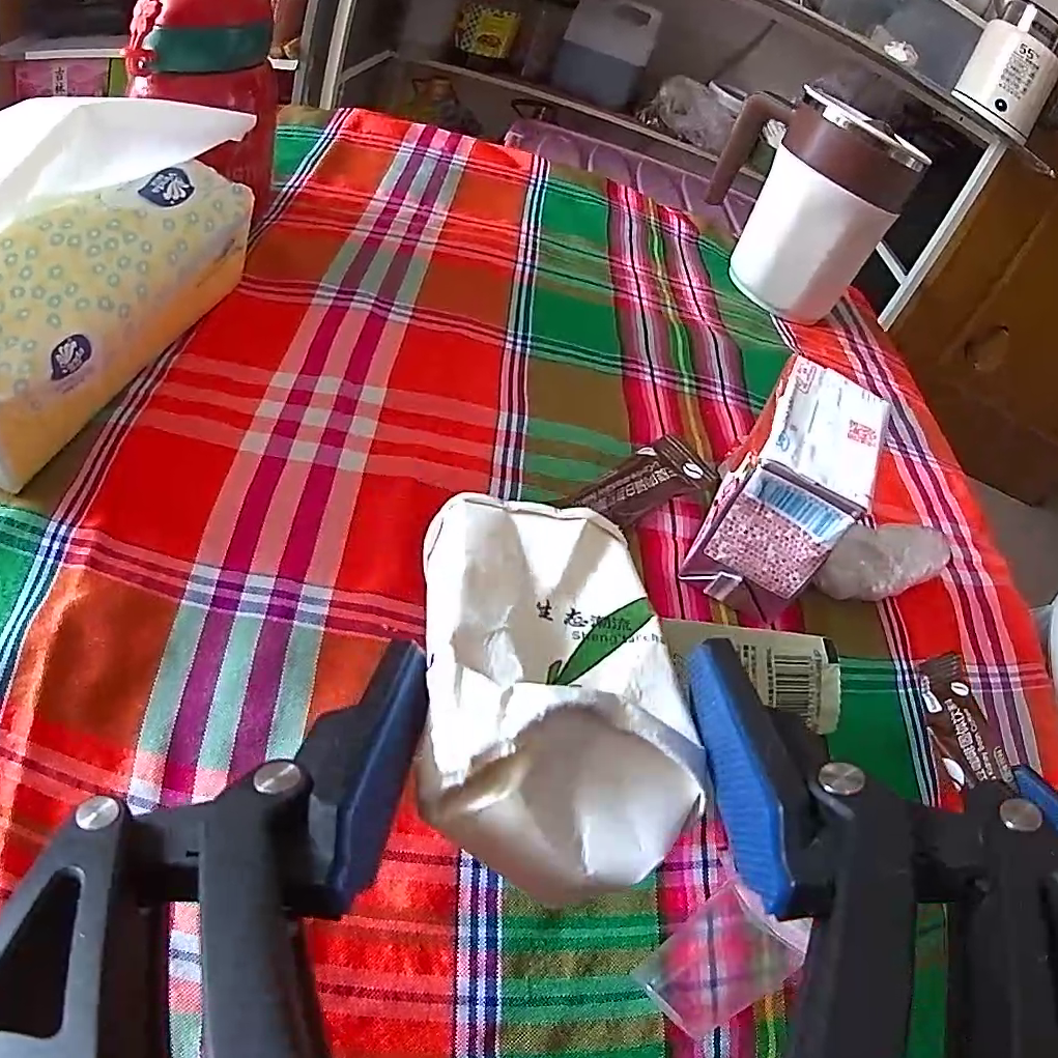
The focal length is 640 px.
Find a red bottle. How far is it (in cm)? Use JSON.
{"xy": [208, 47], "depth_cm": 18.8}
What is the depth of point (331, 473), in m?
0.194
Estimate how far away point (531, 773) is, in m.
0.091
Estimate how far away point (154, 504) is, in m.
0.165
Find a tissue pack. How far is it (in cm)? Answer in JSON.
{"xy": [58, 285], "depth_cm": 14.5}
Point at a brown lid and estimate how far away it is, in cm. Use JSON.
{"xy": [850, 154], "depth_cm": 29.1}
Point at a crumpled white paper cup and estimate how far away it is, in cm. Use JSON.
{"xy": [555, 689], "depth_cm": 9.7}
